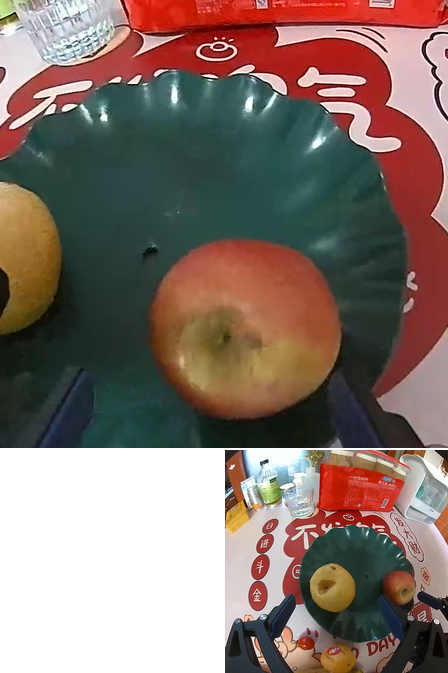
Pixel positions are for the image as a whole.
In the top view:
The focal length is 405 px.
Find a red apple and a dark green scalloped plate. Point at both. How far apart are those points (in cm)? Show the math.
Red apple: at (246, 327), depth: about 12.2 cm
Dark green scalloped plate: at (209, 169), depth: about 21.7 cm
Difference across the image: about 7.2 cm
Depth difference = 21.7 - 12.2 = 9.5 cm
Straight-line distance = sqrt(difference across the image^2 + depth difference^2) = sqrt(7.2^2 + 9.5^2) = 11.9 cm
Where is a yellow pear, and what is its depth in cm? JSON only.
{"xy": [11, 254], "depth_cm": 15.7}
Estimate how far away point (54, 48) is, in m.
0.308
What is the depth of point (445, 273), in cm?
18.0
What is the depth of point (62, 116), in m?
0.236
